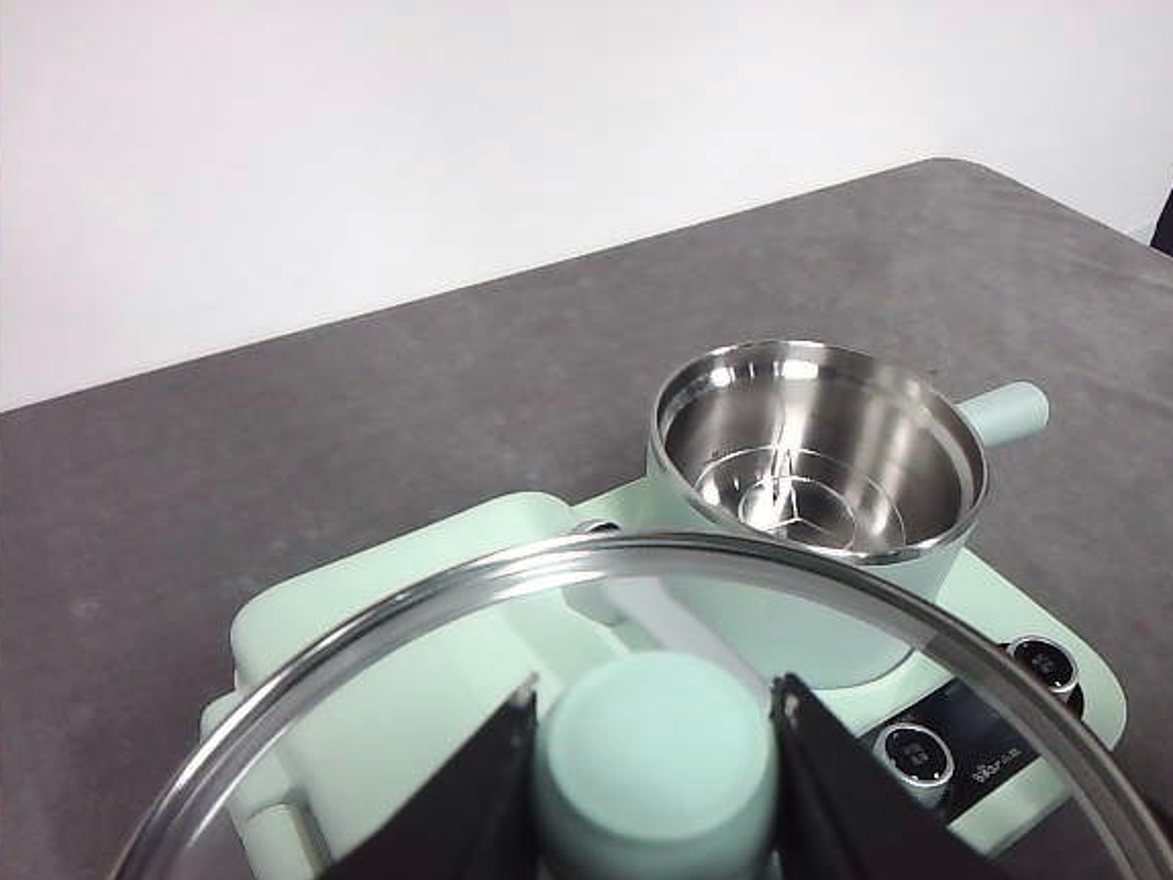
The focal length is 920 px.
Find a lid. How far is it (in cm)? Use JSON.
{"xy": [396, 676], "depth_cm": 37.9}
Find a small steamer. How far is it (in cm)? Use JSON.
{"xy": [817, 478], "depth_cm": 48.8}
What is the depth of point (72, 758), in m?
0.433
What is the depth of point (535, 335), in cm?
72.4
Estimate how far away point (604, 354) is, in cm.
71.3
